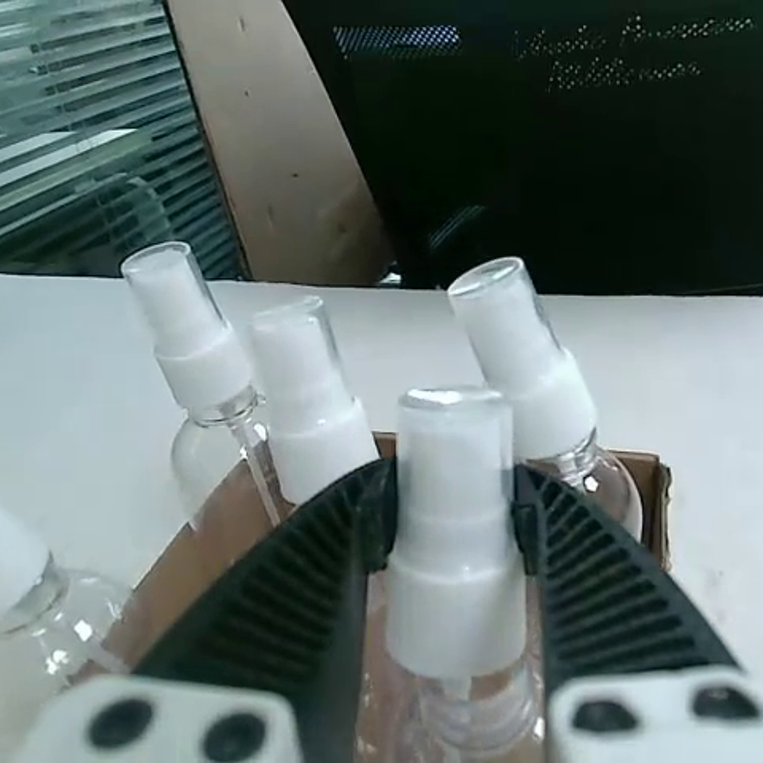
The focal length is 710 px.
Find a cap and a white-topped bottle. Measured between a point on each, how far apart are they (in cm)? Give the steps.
Cap: pixel (199, 353), depth ~ 19.3 cm
White-topped bottle: pixel (218, 453), depth ~ 21.0 cm
Offset across the image ~ 2.9 cm
Depth offset = 21.0 - 19.3 = 1.7 cm
Total distance = sqrt(offset across the image**2 + depth offset**2) = sqrt(2.9**2 + 1.7**2) = 3.4 cm
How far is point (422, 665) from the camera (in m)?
0.132
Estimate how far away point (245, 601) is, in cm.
9.5
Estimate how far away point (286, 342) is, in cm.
15.2
